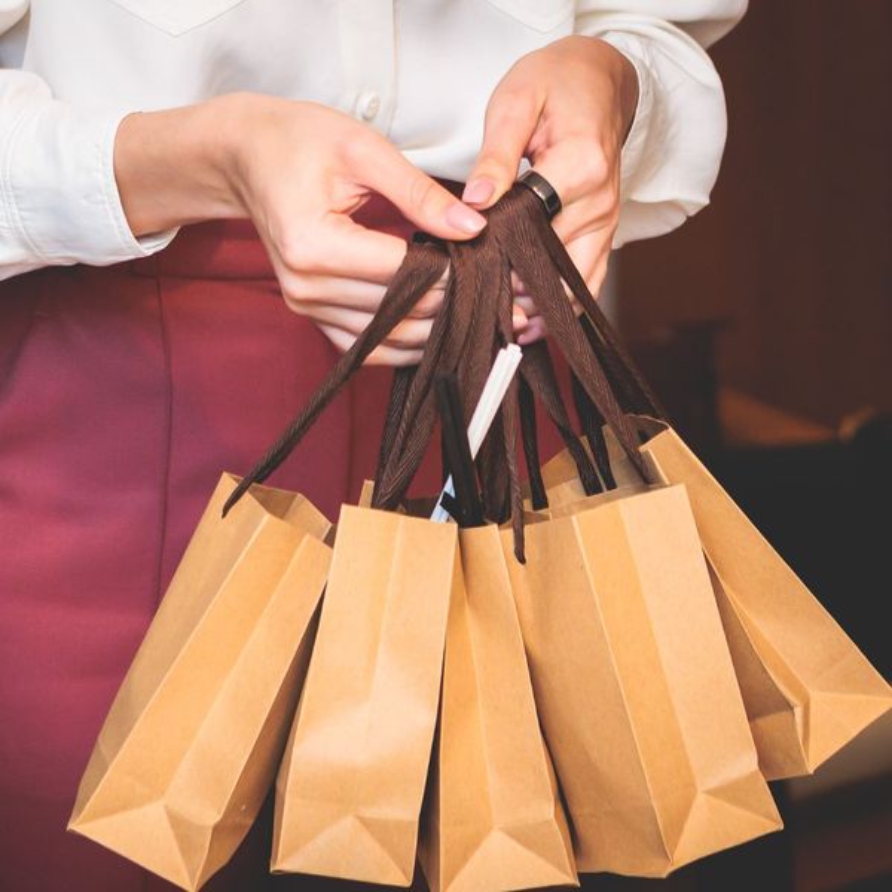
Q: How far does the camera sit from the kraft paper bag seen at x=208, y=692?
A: 788mm
